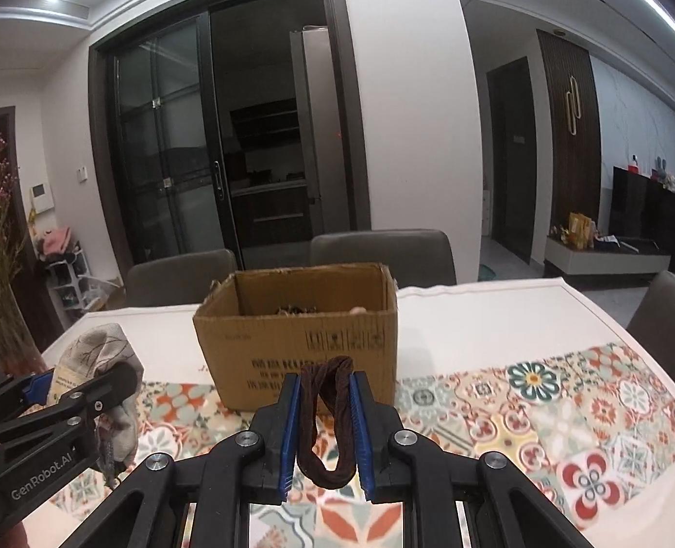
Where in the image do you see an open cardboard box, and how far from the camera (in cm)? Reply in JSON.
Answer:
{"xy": [301, 343], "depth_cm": 31.0}

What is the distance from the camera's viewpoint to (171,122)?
1.338 metres

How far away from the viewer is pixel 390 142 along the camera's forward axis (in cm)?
130.5

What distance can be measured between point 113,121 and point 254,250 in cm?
234.1

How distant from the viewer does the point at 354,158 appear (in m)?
1.342

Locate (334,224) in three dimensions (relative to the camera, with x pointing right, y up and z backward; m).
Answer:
(-0.017, 0.285, -1.694)

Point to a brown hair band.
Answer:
(328,425)

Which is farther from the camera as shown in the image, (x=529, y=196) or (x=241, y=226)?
(x=241, y=226)

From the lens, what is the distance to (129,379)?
0.128 meters

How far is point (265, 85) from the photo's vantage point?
9.584 ft

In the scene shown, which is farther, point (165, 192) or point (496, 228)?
point (496, 228)

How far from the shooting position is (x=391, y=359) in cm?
31.1

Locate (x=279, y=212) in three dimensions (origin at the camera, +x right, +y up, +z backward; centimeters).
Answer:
(-66.3, 72.1, -340.9)

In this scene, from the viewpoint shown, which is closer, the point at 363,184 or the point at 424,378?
the point at 424,378

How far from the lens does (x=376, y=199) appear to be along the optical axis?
1.414 metres

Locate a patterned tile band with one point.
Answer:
(539, 406)

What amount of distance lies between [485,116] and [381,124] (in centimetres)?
276.9

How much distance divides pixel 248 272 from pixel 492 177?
12.303 ft

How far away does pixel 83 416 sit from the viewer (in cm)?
8.0

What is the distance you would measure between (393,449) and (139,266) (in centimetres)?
88.3
